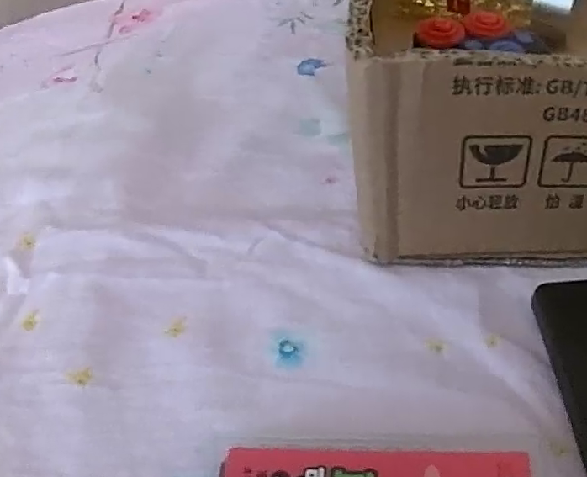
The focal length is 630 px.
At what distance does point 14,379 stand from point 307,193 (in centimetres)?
12.3

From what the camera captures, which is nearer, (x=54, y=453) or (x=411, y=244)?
(x=54, y=453)

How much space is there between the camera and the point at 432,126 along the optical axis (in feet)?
0.543

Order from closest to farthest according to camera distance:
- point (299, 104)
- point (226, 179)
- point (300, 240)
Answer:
point (300, 240) → point (226, 179) → point (299, 104)

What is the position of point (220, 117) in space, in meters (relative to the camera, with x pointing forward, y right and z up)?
(0.280, -0.034, 0.055)

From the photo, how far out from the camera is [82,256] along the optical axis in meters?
0.222

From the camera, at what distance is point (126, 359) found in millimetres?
187

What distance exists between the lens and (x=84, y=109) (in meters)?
0.303

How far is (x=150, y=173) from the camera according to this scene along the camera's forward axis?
0.254 meters

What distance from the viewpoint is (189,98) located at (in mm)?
296

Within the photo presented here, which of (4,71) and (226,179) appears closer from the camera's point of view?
(226,179)

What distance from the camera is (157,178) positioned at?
0.250 meters

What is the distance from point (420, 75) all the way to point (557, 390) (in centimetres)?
9.6

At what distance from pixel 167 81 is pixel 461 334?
20.7cm

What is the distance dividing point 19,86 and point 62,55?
35mm

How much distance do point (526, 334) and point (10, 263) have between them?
18.7cm

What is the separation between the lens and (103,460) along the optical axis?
16.3cm

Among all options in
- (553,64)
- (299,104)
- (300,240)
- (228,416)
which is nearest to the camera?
(553,64)

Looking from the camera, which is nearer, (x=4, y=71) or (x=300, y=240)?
(x=300, y=240)

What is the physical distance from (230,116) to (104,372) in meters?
0.138

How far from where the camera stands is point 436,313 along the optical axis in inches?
7.40

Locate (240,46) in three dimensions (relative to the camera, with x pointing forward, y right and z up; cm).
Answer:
(33.5, -3.1, 10.6)

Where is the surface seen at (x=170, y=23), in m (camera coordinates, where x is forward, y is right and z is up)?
(0.371, -0.079, 0.135)
